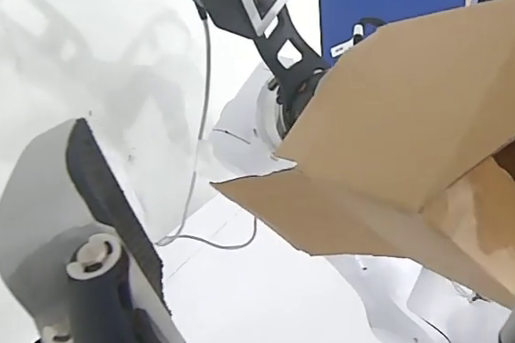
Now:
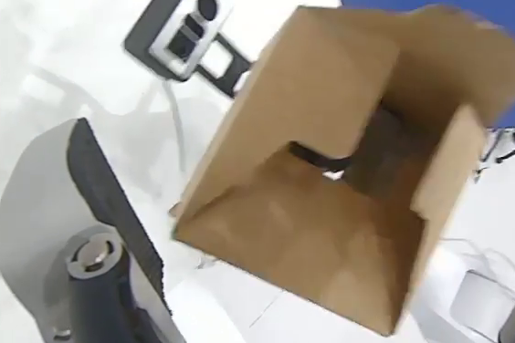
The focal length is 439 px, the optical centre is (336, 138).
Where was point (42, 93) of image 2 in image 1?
[23, 17]
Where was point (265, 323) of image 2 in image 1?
hidden
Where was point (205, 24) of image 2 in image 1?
out of view
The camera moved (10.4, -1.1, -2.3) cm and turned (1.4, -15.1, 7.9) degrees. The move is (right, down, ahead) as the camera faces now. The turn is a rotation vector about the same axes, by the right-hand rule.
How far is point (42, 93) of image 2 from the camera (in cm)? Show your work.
Match in image 1: (23, 17)
Lens distortion: too large to triangulate
Estimated depth ≈ 34.1 cm
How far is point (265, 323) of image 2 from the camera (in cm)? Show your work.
Match in image 1: hidden, so can't triangulate
Estimated depth ≈ 147.5 cm
